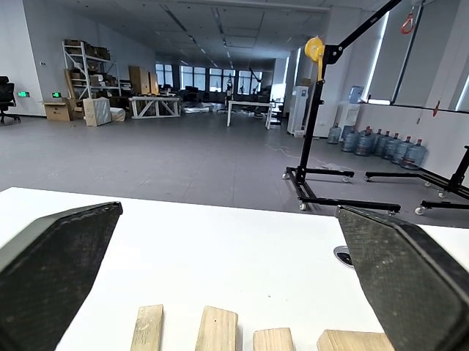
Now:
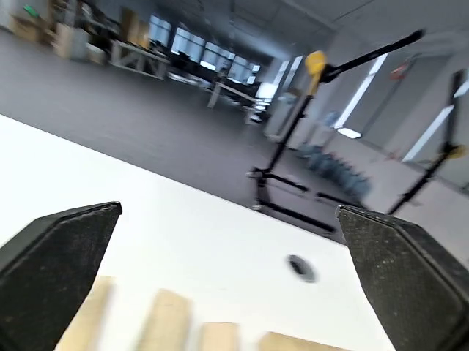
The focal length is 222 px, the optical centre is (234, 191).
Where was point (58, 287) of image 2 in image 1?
on the gripper
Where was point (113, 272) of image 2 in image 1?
[162, 299]
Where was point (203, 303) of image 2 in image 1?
[251, 313]
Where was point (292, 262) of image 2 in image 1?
[339, 253]
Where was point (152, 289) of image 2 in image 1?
[199, 308]
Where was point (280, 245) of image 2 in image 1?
[322, 238]
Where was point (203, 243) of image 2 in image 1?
[241, 255]
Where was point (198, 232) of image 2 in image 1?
[234, 245]
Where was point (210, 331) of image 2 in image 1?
[261, 339]
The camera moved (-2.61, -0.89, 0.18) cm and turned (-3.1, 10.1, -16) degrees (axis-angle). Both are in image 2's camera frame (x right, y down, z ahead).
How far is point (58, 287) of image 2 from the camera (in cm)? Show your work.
Same point in image 1: it moves with the camera, so can't triangulate
Depth ≈ 6.4 cm
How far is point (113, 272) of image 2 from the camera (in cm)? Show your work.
Same point in image 1: (162, 299)
Lens distortion: small
Corrected for the turn = (162, 299) rotated by (3.1, -10.1, 16) degrees = (90, 262)
Disparity in x = 90 − 113 = -23 px
Pixels from centre = 90 − 234 = -144 px
Depth = (focal length × move right − pixels from centre × move ahead) ÷ disparity = (222 × (-2.61) − (-144) × 0.18) ÷ (-23) = (-579.42 − (-25.92)) ÷ (-23) = -553.5 ÷ (-23) = 24.1 cm
